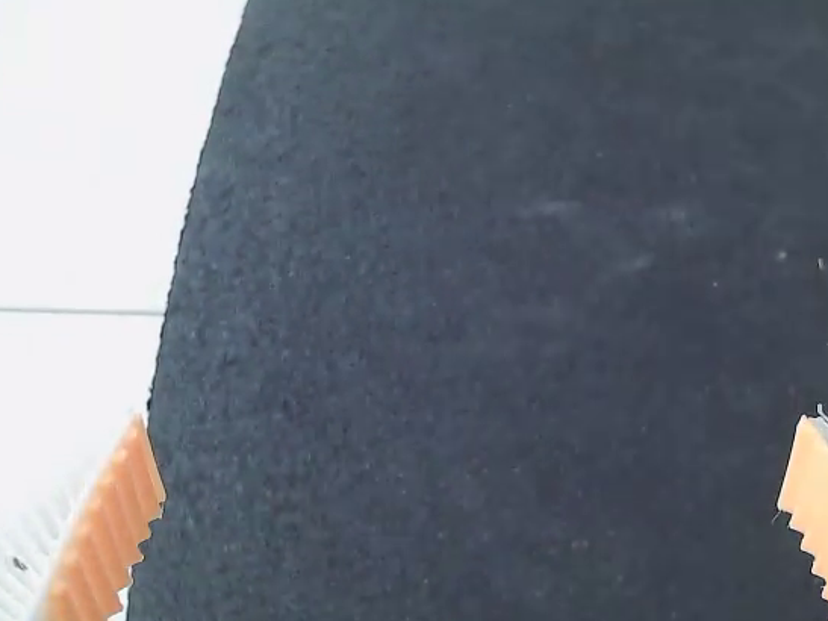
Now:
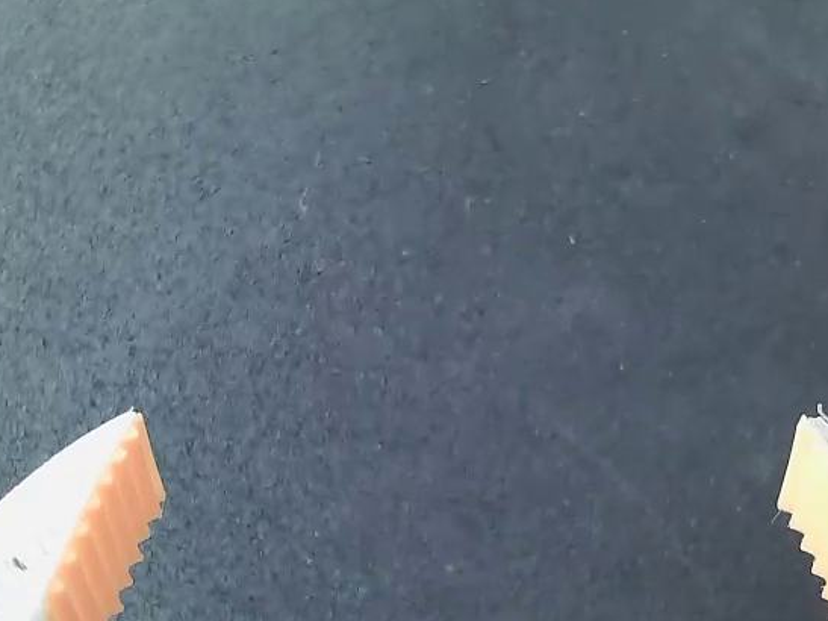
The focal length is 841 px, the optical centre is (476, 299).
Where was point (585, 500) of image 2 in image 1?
[823, 140]
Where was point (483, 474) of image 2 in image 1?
[763, 119]
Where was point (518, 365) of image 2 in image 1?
[776, 66]
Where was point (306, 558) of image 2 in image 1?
[654, 158]
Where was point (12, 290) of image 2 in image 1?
[402, 6]
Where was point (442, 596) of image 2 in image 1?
[744, 184]
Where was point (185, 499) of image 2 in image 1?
[564, 123]
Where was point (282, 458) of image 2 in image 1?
[634, 101]
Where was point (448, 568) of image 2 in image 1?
[747, 169]
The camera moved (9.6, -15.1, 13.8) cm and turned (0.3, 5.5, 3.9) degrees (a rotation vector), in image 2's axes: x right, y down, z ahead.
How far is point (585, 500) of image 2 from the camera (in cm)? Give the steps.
Same point in image 1: (823, 140)
Lens distortion: too large to triangulate
Depth by eye ≈ 25.7 cm
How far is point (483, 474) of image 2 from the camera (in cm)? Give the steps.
Same point in image 1: (763, 119)
Lens distortion: too large to triangulate
Depth by eye ≈ 26.1 cm
